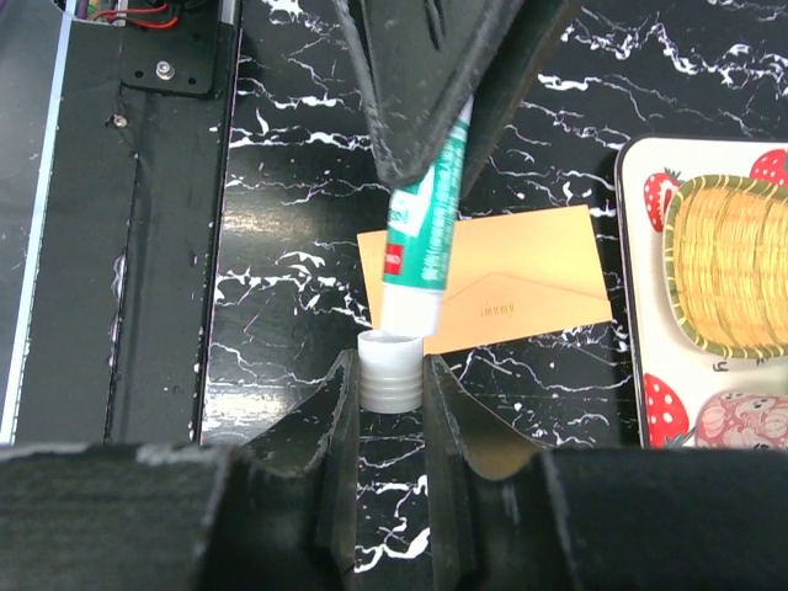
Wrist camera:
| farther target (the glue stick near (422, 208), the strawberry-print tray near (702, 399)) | strawberry-print tray |
